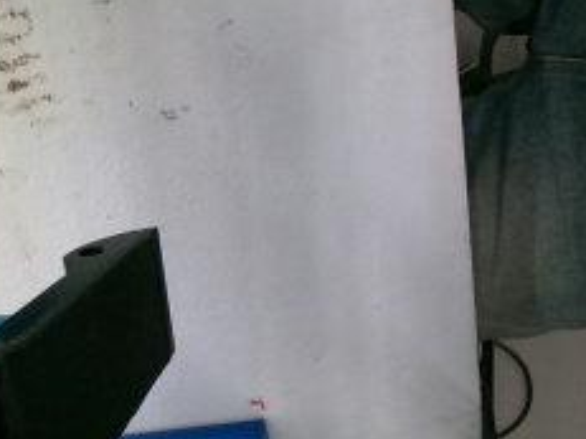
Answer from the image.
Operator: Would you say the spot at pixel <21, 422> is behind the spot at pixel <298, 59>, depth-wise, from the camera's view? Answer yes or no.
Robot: No
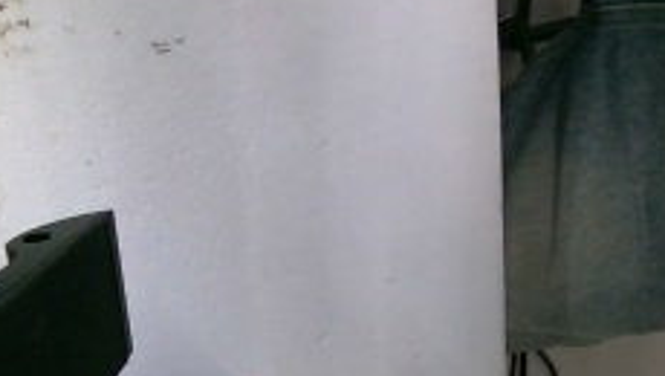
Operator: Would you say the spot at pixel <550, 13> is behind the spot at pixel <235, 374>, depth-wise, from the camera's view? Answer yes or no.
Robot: Yes
